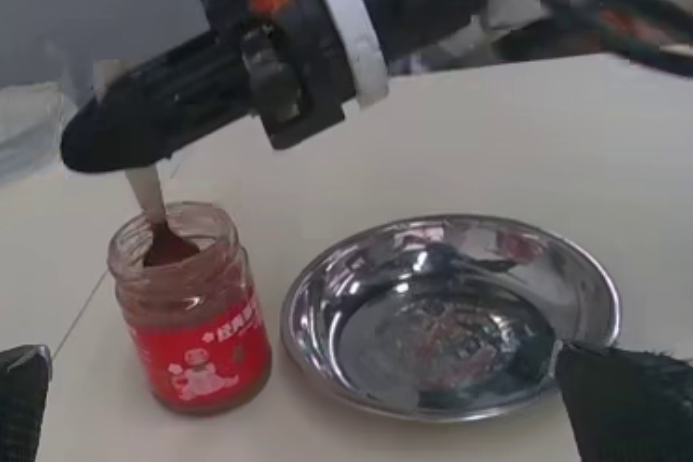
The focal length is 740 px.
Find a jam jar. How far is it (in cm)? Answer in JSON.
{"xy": [194, 319], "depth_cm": 29.0}
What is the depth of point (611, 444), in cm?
8.7
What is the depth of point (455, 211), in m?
0.412
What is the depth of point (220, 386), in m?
0.312
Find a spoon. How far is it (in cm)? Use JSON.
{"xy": [149, 211], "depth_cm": 29.7}
